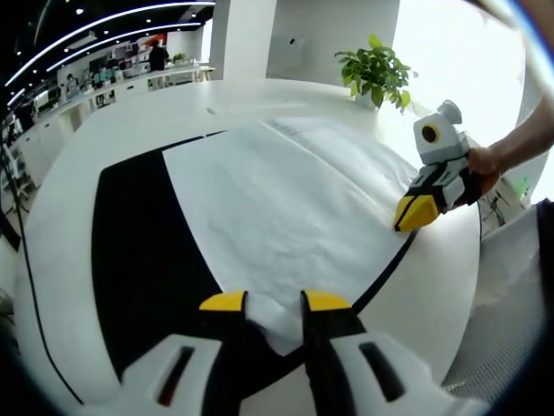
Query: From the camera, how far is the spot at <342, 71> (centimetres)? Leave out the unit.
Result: 70.7
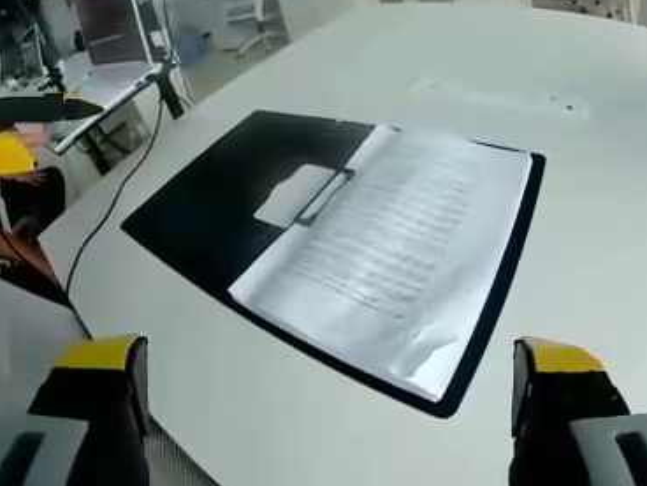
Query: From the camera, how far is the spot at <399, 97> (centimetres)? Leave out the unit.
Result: 54.6
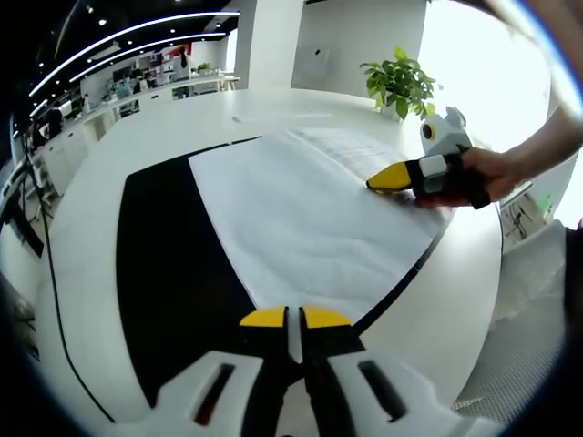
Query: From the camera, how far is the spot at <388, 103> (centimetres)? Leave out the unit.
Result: 63.8
